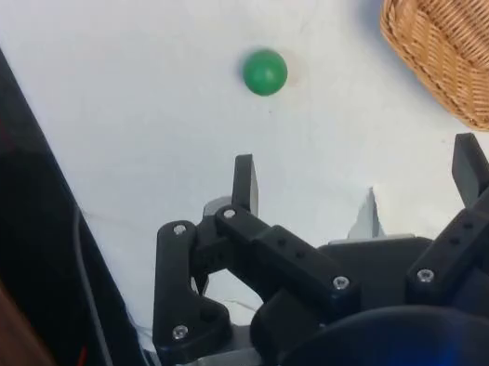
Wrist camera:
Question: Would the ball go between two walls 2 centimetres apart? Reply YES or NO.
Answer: NO.

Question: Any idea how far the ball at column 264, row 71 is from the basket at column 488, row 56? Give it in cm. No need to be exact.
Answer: 22

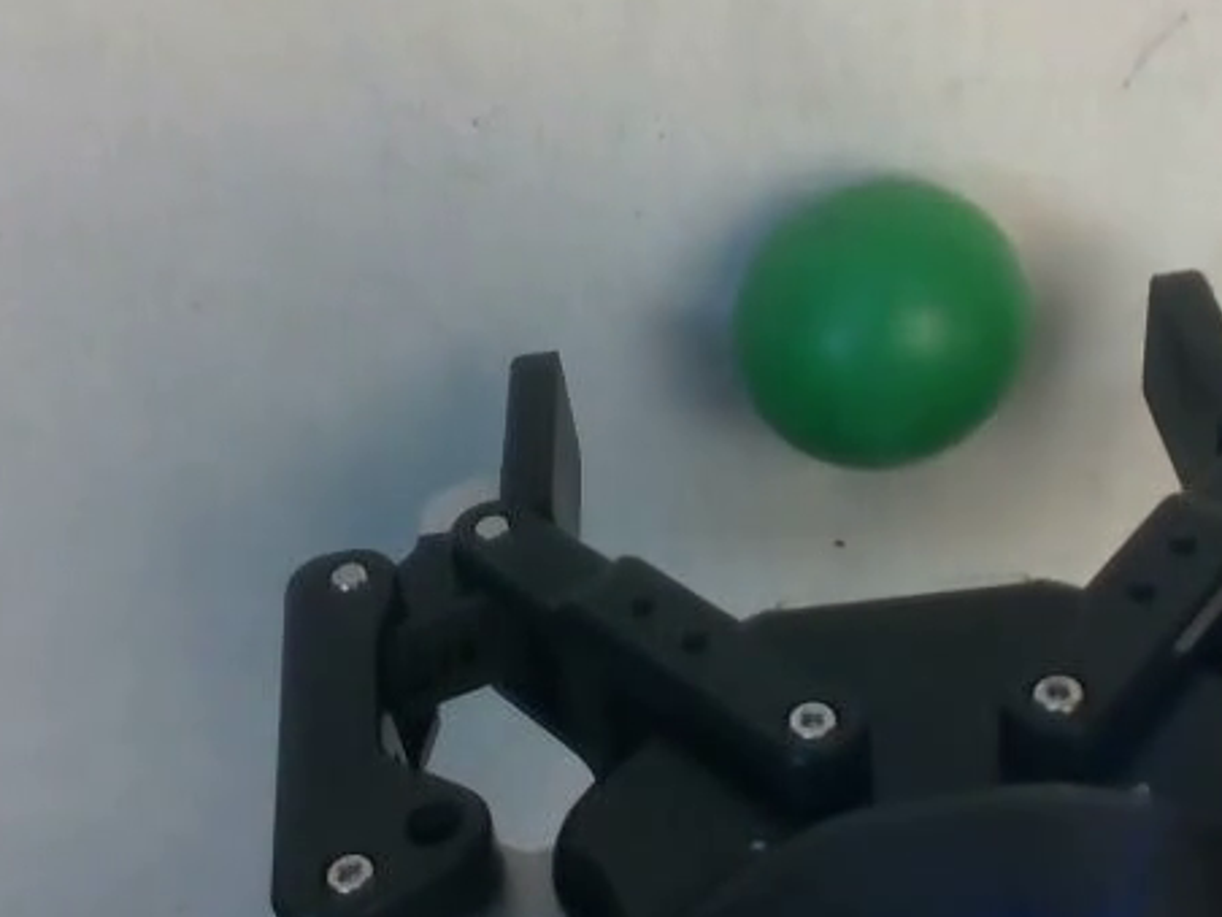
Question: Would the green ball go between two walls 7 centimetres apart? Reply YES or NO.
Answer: YES.

